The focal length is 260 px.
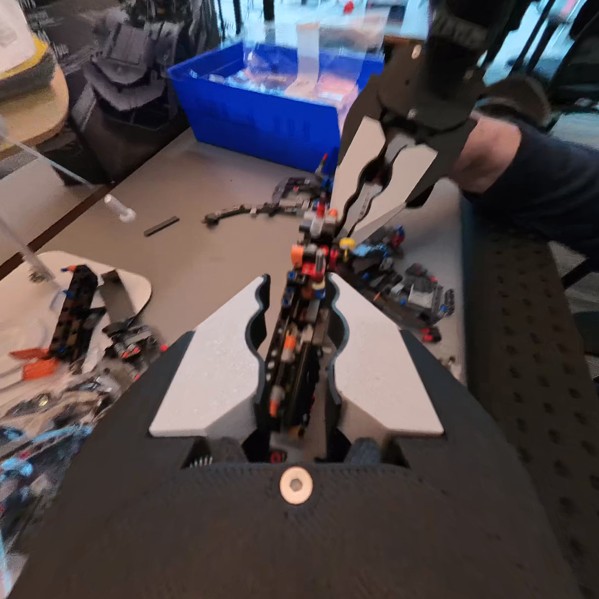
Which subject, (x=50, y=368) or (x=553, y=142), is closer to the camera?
(x=50, y=368)

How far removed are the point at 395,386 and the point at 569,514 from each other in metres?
0.211

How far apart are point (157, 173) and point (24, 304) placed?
26.5 cm

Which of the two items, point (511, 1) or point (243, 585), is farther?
point (511, 1)

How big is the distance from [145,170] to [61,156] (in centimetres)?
10.2

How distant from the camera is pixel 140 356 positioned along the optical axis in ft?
0.770

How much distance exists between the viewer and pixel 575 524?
0.165 metres

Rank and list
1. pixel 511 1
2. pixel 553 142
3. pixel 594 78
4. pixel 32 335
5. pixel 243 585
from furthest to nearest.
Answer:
pixel 594 78
pixel 553 142
pixel 32 335
pixel 511 1
pixel 243 585

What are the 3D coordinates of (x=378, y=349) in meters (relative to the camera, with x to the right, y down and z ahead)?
(0.026, 0.016, 0.085)

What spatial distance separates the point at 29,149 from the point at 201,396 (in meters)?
0.211

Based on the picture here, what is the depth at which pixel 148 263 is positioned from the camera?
0.314 meters

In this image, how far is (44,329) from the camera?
25.2cm

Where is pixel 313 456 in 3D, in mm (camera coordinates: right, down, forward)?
(12, 123, 203)

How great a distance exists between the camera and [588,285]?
4.099 feet

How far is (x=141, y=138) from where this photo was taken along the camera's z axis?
0.428 metres

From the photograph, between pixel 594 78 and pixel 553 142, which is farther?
pixel 594 78

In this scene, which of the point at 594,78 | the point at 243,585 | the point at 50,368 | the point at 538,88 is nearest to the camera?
the point at 243,585

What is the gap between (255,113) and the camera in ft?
1.276

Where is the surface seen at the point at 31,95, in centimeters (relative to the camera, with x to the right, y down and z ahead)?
(-17.6, -13.4, 17.4)

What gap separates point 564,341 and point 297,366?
0.840 feet

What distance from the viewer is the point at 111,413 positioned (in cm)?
6.5

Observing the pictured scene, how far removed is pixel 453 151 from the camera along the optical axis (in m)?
0.197

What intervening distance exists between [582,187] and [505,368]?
21.1 centimetres
